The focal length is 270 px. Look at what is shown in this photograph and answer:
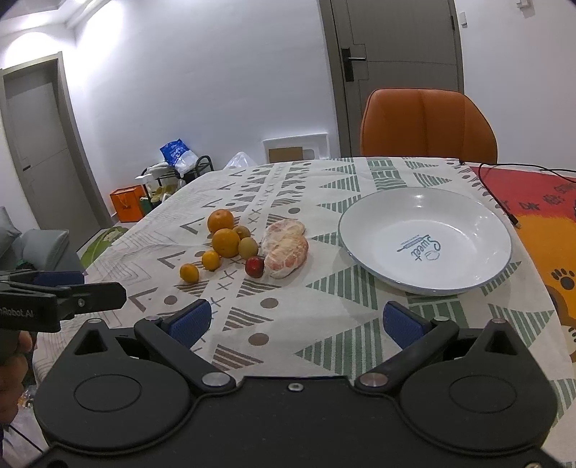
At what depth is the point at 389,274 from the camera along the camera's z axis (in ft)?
0.876

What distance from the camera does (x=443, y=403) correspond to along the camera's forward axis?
0.141 feet

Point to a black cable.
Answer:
[497, 202]

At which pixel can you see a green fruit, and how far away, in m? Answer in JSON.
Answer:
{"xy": [248, 248], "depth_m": 0.327}

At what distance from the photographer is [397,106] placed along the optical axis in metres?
0.725

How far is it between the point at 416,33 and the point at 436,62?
22.5cm

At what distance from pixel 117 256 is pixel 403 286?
442mm

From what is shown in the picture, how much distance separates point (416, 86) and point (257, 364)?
5.799 ft

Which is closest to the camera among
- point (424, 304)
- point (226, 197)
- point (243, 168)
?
point (424, 304)

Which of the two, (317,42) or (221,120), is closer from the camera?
(317,42)

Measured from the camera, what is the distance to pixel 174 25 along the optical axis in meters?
1.361

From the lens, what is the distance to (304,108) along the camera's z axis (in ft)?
5.345

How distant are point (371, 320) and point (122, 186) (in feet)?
9.119

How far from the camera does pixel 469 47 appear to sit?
40.00 inches

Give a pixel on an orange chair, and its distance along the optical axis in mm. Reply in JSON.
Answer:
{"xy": [428, 122], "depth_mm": 738}

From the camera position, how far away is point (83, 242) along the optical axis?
2.072 m

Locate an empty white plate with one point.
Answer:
(468, 281)

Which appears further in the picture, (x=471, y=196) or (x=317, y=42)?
(x=317, y=42)

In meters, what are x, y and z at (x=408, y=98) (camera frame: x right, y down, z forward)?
(0.363, -0.451, 0.729)

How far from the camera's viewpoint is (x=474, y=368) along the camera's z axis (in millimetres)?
52

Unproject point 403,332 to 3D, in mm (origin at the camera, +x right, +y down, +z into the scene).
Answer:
(47, 42, 106)
